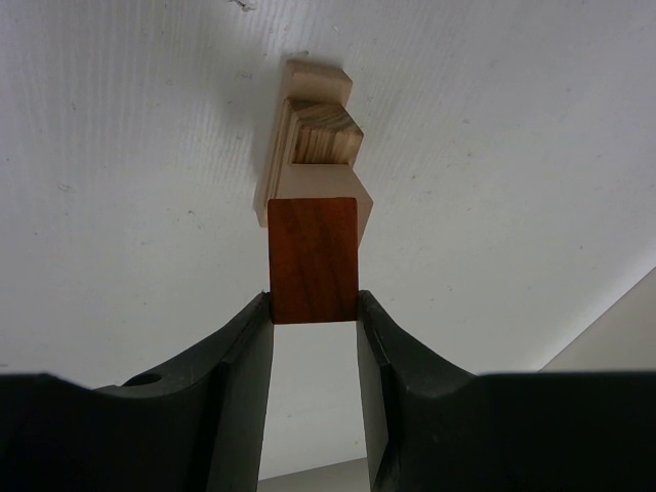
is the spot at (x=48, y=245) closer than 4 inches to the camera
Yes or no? No
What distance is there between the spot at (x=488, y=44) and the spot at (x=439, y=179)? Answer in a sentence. I'd say 3.3 inches.
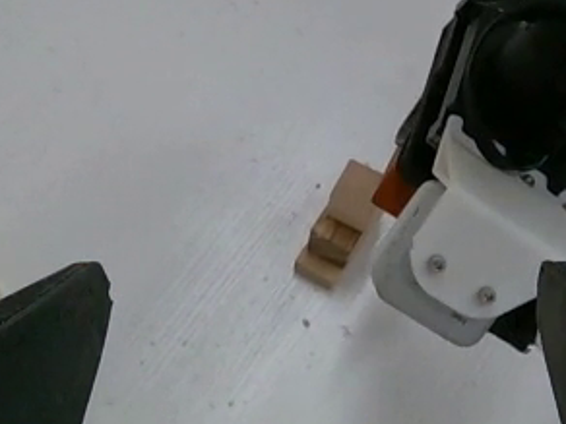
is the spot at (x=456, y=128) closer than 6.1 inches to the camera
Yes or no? No
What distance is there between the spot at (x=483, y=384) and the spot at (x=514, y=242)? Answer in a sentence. I'd say 11.0 inches.
